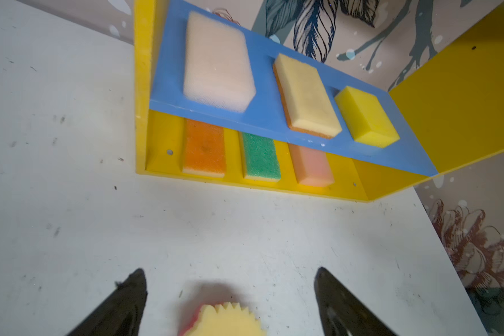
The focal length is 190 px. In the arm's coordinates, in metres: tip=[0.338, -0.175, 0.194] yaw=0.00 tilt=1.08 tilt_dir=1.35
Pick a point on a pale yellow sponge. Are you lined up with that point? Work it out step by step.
Pale yellow sponge: pixel (372, 129)
Spot straight below the gripper: (170, 291)
Gap right in the image ~ 0.221 m
Gap up in the image ~ 0.174 m
Image right, in the arm's axes = (cos(yaw), sin(yaw)) = (cos(0.00), sin(0.00)) = (1.000, 0.000)
Image up, in the arm's axes = (-sin(yaw), cos(yaw)) = (0.000, 1.000)
Move = gap right * image right + gap up * image up = 0.221 * (1.000, 0.000) + 0.174 * (0.000, 1.000) = (0.221, 0.174) m
Target = tip + move = (0.338, -0.175) + (0.221, 0.174) = (0.559, -0.001) m
Length of the move = sqrt(0.221**2 + 0.174**2) = 0.281 m
Lined up (within 0.02 m)? 0.281 >= 0.02, so no
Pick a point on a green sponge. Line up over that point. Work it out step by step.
Green sponge: pixel (260, 160)
Spot straight below the gripper: (170, 291)
Gap right in the image ~ 0.125 m
Gap up in the image ~ 0.188 m
Image right, in the arm's axes = (cos(yaw), sin(yaw)) = (cos(0.00), sin(0.00)) = (1.000, 0.000)
Image up, in the arm's axes = (-sin(yaw), cos(yaw)) = (0.000, 1.000)
Move = gap right * image right + gap up * image up = 0.125 * (1.000, 0.000) + 0.188 * (0.000, 1.000) = (0.125, 0.188) m
Target = tip + move = (0.338, -0.175) + (0.125, 0.188) = (0.463, 0.013) m
Length of the move = sqrt(0.125**2 + 0.188**2) = 0.226 m
Lined up before the move (within 0.02 m)? 0.226 >= 0.02, so no
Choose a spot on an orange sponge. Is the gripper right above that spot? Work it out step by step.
Orange sponge: pixel (205, 141)
Spot straight below the gripper: (170, 291)
Gap right in the image ~ 0.021 m
Gap up in the image ~ 0.197 m
Image right, in the arm's axes = (cos(yaw), sin(yaw)) = (cos(0.00), sin(0.00)) = (1.000, 0.000)
Image up, in the arm's axes = (-sin(yaw), cos(yaw)) = (0.000, 1.000)
Move = gap right * image right + gap up * image up = 0.021 * (1.000, 0.000) + 0.197 * (0.000, 1.000) = (0.021, 0.197) m
Target = tip + move = (0.338, -0.175) + (0.021, 0.197) = (0.359, 0.022) m
Length of the move = sqrt(0.021**2 + 0.197**2) = 0.198 m
Lined up (within 0.02 m)? 0.198 >= 0.02, so no
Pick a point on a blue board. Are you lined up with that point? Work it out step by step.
Blue board: pixel (404, 155)
Spot straight below the gripper: (170, 291)
Gap right in the image ~ 0.341 m
Gap up in the image ~ 0.180 m
Image right, in the arm's axes = (cos(yaw), sin(yaw)) = (cos(0.00), sin(0.00)) = (1.000, 0.000)
Image up, in the arm's axes = (-sin(yaw), cos(yaw)) = (0.000, 1.000)
Move = gap right * image right + gap up * image up = 0.341 * (1.000, 0.000) + 0.180 * (0.000, 1.000) = (0.341, 0.180) m
Target = tip + move = (0.338, -0.175) + (0.341, 0.180) = (0.679, 0.005) m
Length of the move = sqrt(0.341**2 + 0.180**2) = 0.386 m
Lined up (within 0.02 m)? 0.386 >= 0.02, so no
